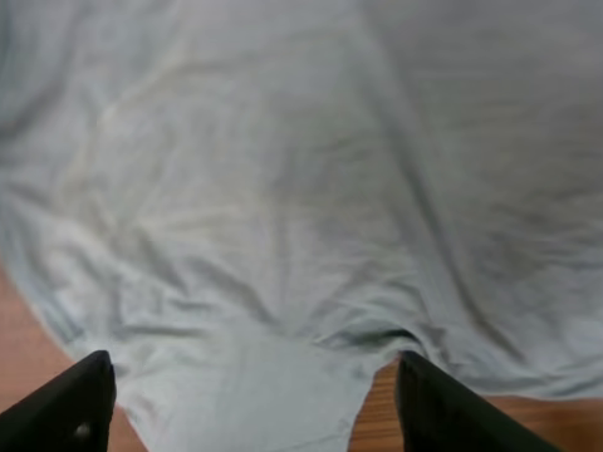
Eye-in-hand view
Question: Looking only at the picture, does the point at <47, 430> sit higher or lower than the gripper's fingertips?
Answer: lower

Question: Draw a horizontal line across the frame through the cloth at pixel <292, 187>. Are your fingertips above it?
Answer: no

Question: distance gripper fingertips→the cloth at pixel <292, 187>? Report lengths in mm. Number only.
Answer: 154

